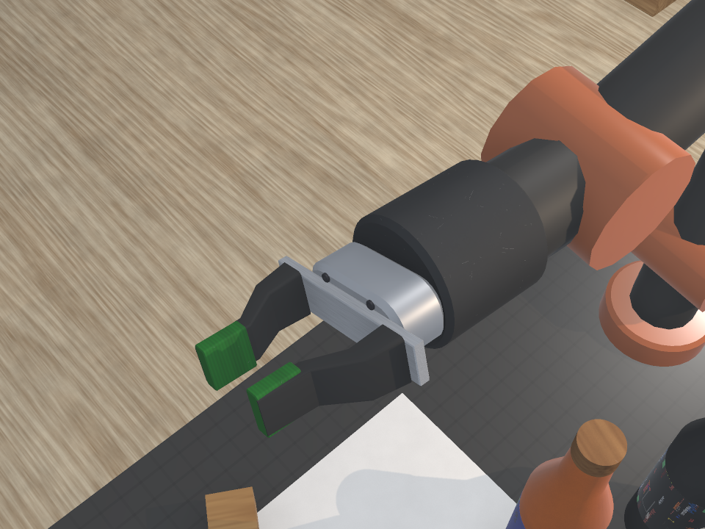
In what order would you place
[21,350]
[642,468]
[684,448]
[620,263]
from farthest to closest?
[21,350]
[620,263]
[642,468]
[684,448]

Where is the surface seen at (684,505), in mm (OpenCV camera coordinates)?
(238, 173, 632)

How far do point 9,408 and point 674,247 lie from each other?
120.4cm

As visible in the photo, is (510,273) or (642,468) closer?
(510,273)

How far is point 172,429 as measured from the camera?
1.50 m

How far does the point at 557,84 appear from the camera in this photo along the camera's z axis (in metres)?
0.47

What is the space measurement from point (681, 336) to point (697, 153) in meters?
1.22

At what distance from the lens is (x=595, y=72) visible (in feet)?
6.67

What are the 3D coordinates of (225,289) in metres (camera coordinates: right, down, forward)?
(-0.241, 0.047, 1.672)

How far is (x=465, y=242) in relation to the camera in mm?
407

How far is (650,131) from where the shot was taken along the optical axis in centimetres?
46.1

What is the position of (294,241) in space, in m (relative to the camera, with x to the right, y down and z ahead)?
(-0.114, -0.046, 1.740)

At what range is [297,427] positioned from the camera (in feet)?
2.56

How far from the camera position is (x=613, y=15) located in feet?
7.06

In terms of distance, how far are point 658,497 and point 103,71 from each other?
169.4 centimetres

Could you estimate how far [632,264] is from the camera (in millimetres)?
843

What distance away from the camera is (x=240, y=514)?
69.4 centimetres

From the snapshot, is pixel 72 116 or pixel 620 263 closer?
pixel 620 263

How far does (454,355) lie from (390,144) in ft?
3.69

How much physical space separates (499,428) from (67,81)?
1.55m

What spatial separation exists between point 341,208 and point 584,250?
1336 millimetres

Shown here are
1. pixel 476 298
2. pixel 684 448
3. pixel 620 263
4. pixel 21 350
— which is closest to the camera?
pixel 476 298
